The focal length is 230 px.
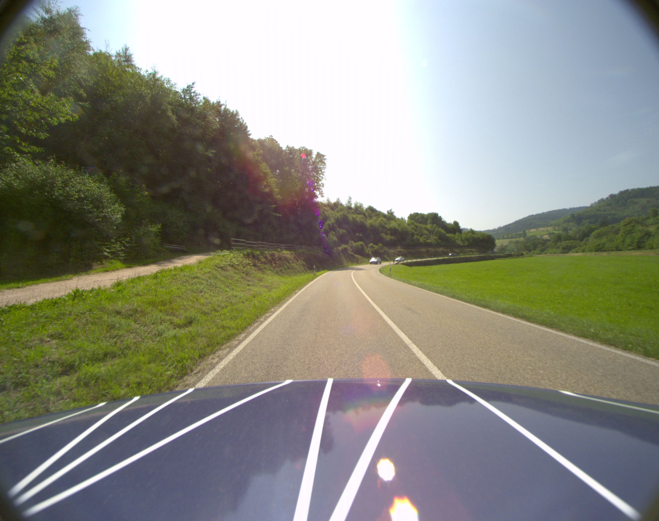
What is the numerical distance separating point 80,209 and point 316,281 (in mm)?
13209

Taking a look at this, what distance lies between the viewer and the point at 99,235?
32.9 ft

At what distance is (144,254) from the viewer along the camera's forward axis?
12040 millimetres

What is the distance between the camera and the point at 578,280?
19.3 meters

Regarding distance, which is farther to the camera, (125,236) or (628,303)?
(125,236)

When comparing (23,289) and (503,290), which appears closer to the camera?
(23,289)

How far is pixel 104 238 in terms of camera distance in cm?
1092

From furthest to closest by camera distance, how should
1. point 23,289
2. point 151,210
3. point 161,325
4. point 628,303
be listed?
1. point 151,210
2. point 628,303
3. point 23,289
4. point 161,325

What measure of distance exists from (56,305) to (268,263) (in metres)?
16.4

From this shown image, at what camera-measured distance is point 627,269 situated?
2475 cm

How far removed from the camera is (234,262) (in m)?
14.4

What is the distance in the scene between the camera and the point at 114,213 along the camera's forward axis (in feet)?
32.6

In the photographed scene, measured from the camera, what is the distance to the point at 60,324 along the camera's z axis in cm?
406

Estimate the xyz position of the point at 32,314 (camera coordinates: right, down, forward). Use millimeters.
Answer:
(-5552, 959, 4301)

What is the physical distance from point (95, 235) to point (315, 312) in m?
9.80

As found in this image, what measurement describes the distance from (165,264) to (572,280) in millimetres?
28866

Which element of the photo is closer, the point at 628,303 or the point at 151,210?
the point at 628,303

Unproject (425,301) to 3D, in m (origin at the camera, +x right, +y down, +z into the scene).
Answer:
(3.61, 1.46, 8.84)

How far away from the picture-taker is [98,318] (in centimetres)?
447

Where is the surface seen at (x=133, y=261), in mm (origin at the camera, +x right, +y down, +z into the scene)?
(-9357, -69, 10955)

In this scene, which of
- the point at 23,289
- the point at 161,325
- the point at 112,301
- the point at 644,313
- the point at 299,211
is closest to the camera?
the point at 161,325

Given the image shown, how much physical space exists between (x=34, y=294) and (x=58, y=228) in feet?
12.1

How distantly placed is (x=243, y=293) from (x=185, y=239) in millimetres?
12753
